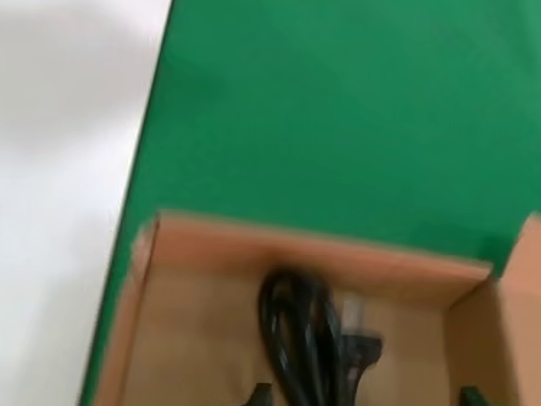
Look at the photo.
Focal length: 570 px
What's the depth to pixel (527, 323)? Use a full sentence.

The estimated depth of pixel (527, 323) from the camera is 11.2 in.

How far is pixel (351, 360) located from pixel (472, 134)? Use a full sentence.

The actual distance between pixel (351, 360) and pixel (472, 134) is close to 8.5 in.

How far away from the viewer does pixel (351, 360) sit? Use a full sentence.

Pixel (351, 360) is at a depth of 10.4 in.

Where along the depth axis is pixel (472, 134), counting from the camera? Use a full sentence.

The depth of pixel (472, 134) is 15.8 in.

